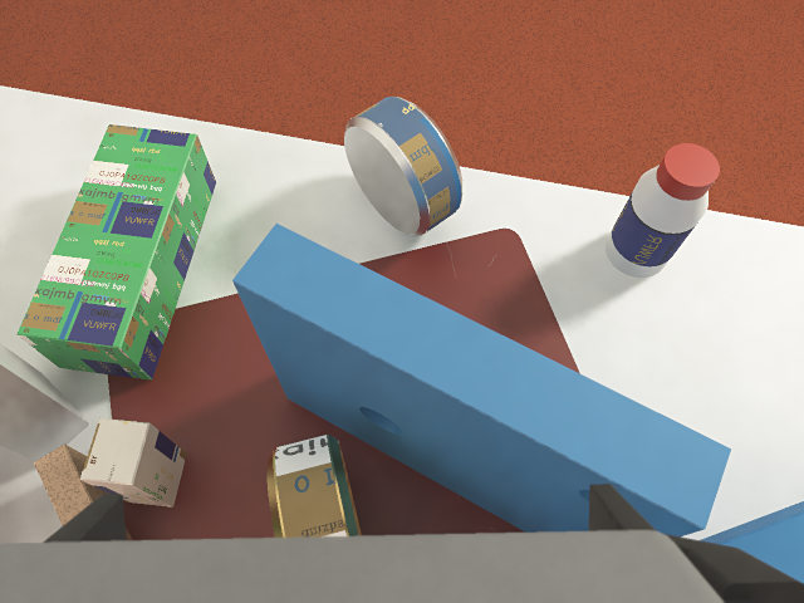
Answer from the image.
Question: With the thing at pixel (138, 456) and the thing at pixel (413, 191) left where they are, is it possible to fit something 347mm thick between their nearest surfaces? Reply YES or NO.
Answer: NO

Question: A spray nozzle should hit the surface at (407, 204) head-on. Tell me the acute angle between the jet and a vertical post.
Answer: About 90 deg

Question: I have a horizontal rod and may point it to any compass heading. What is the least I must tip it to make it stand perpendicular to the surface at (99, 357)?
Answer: About 0 deg

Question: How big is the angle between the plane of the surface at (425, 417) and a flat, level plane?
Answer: About 90 deg

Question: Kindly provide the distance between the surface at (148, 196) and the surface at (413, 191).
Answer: About 160mm

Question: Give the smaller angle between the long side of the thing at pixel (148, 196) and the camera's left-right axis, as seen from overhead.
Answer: About 82 deg

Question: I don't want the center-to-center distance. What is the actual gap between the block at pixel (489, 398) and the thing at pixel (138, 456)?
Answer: About 64mm

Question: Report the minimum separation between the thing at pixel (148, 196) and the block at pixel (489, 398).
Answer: About 83mm

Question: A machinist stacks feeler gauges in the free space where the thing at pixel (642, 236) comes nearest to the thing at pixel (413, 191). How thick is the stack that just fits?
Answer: About 101mm

